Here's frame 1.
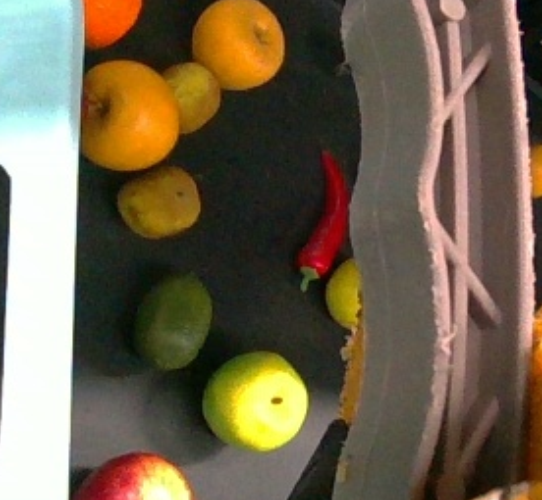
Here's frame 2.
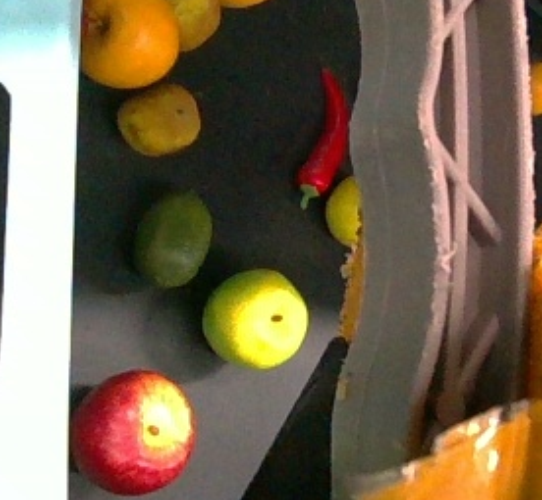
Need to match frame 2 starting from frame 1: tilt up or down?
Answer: Down.
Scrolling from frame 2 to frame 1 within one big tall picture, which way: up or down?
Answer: Up.
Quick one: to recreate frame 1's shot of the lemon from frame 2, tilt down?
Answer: No.
